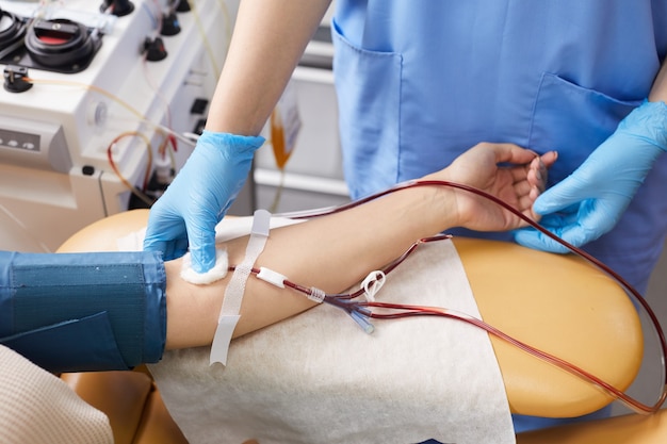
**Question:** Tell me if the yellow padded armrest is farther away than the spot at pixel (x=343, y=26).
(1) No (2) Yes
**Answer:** 1

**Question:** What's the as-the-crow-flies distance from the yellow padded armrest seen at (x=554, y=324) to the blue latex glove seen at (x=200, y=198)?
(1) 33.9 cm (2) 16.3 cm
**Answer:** 1

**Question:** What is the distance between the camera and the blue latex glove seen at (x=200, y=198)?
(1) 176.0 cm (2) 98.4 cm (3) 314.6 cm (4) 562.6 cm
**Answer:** 2

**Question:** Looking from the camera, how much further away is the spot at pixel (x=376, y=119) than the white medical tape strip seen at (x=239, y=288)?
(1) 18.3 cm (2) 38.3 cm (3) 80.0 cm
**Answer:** 1

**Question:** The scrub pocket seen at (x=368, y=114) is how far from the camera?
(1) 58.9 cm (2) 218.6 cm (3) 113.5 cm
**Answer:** 3

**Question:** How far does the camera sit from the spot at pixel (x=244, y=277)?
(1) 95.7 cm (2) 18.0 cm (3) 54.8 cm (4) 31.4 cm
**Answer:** 1

